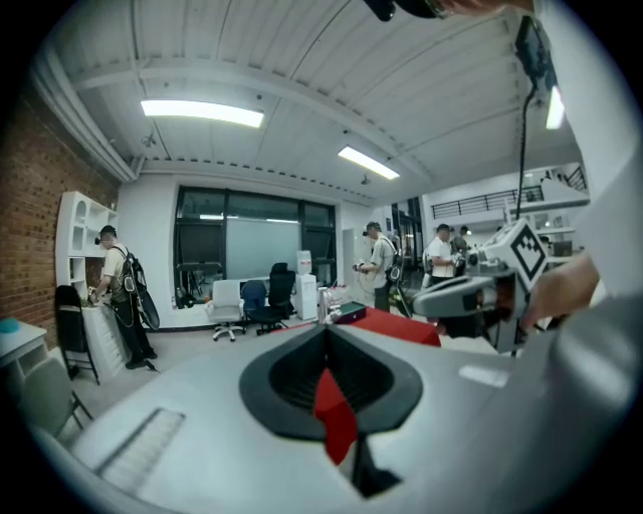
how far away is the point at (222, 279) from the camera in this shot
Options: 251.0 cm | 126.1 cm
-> 251.0 cm
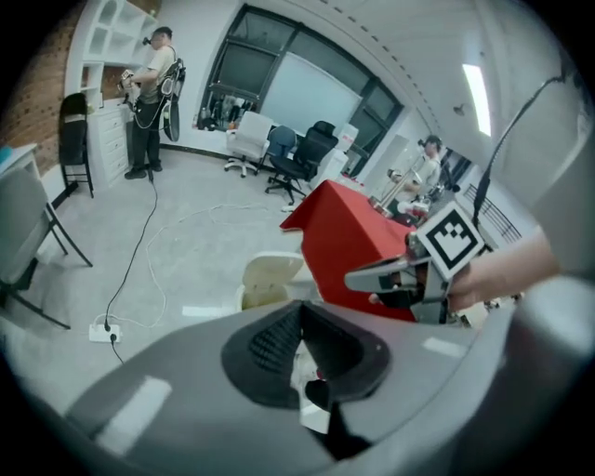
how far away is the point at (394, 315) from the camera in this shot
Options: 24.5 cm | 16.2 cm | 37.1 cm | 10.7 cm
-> 24.5 cm
